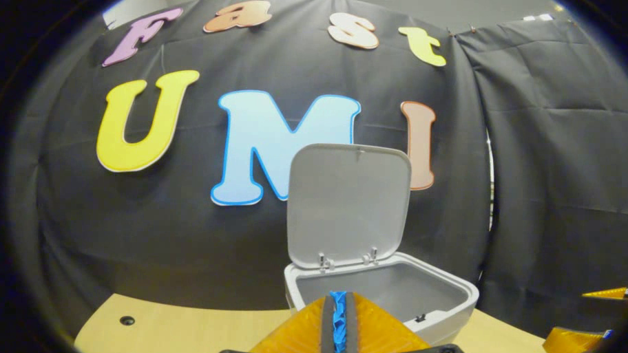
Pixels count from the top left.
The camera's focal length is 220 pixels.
Input: how far apart pixel column 213, row 92 and pixel column 326, row 69
Measure in m. Round it.
Output: 0.34
Input: From this vantage point, how far off is pixel column 433, row 337? Measure in m. Round it.
Output: 0.16
Input: Out of pixel column 302, row 51 and pixel column 301, row 270, which one is the farther away?
Output: pixel column 302, row 51
Input: Estimate the distance from the camera to pixel column 326, row 69. Measure in m. Round it.
Output: 0.61
Input: What's the z-distance of pixel column 237, row 349 from the camera? Measure in m. Round it.
Output: 0.34
Input: Depth reading at pixel column 213, row 92? Measure in m. Round it.
Output: 0.54
Input: Tell me the distance between the camera and pixel column 177, row 256. Measure in m. Round it.
Output: 0.49
